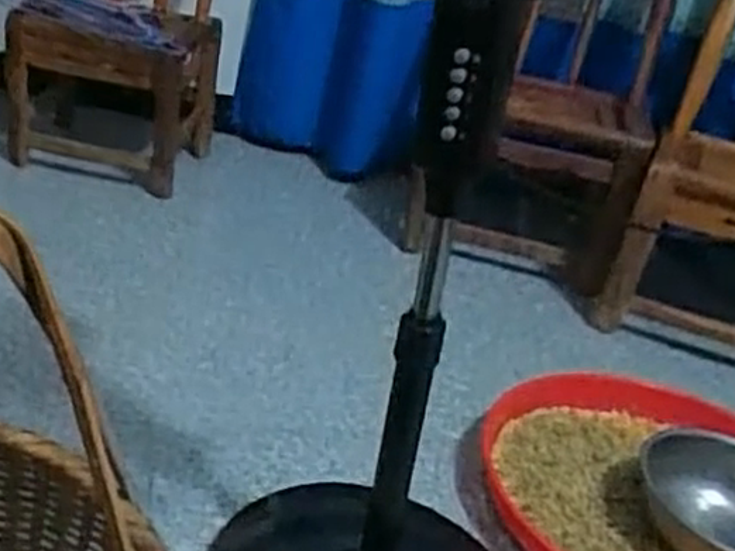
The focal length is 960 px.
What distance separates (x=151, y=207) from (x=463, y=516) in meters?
0.846

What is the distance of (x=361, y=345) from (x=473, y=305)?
25.6cm

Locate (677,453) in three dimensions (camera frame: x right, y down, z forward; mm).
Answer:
(376, 222, 1289)

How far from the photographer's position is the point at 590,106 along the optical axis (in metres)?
1.762

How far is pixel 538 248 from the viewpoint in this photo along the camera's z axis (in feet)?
5.708

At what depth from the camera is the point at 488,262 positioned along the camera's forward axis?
175.8 centimetres

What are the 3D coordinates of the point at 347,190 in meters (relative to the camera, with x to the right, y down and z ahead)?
(-0.044, -0.168, 1.931)

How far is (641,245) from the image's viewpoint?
160.8 cm

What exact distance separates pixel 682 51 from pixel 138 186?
102.9cm

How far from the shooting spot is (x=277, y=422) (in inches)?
51.15

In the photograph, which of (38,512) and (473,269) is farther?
(473,269)

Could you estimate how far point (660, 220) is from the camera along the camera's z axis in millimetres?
1573

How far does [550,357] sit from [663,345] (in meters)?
0.175

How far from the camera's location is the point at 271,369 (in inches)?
54.88

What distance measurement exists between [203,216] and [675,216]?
765 mm

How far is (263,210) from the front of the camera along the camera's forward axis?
5.826ft

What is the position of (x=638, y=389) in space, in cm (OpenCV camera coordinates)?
(36.9, 16.0, 144.0)

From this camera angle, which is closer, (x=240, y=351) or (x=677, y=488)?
(x=677, y=488)

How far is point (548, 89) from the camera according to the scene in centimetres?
177.9

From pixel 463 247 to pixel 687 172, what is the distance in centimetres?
37.7

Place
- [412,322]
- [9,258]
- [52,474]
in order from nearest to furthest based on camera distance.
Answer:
[9,258]
[52,474]
[412,322]

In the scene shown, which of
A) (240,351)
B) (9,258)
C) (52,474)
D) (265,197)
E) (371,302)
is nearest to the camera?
(9,258)
